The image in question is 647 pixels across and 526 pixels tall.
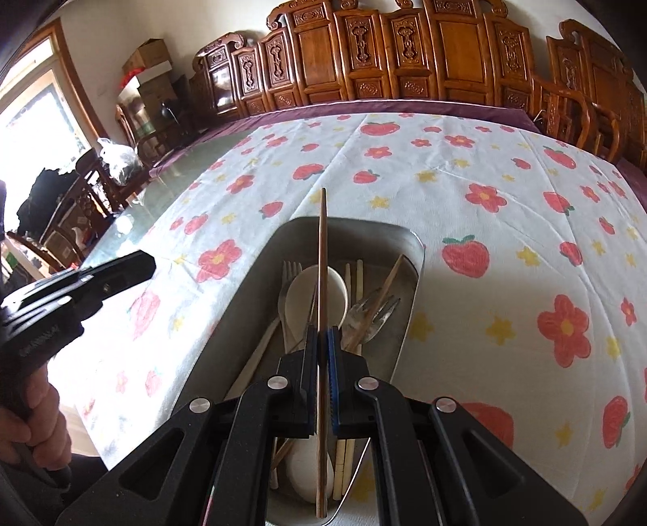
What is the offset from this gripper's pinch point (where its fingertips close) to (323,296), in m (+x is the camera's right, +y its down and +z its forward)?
(0.000, -0.024, 0.008)

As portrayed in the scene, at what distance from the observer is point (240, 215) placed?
34.1 cm

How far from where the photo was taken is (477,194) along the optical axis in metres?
0.25

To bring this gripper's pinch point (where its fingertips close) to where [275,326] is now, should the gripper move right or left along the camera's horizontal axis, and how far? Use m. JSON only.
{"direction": "left", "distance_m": 0.041}

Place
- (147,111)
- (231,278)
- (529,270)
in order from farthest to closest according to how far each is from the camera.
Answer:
(147,111)
(231,278)
(529,270)

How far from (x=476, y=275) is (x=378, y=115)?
462mm

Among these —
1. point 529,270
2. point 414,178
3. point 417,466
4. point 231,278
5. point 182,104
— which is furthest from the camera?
point 182,104

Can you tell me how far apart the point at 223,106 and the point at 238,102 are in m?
0.15

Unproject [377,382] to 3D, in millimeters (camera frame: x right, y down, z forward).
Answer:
(19, 38, 79)

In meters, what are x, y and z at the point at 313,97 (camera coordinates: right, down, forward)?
(-0.045, -0.919, 1.073)

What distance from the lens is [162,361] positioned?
0.709 ft

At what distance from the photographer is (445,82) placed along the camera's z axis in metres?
0.75

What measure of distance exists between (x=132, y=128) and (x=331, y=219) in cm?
193.5

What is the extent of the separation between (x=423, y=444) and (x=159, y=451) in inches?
3.22

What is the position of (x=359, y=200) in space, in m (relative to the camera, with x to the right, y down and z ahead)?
(0.046, -0.089, 0.294)

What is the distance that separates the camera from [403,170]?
0.31m

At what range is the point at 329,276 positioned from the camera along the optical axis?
0.18 meters

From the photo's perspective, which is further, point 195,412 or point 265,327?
point 265,327

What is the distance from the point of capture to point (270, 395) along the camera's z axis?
71 mm

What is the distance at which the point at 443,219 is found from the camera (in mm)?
241

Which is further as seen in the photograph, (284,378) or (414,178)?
(414,178)

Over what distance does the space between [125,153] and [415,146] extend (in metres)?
1.90

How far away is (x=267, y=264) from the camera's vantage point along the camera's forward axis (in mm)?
203

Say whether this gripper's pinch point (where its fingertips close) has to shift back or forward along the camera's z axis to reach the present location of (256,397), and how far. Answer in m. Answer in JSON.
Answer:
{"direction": "back", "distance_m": 0.060}

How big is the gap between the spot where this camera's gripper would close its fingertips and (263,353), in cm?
8.6

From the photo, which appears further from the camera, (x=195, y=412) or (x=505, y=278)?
(x=505, y=278)

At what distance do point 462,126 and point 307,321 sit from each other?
483mm
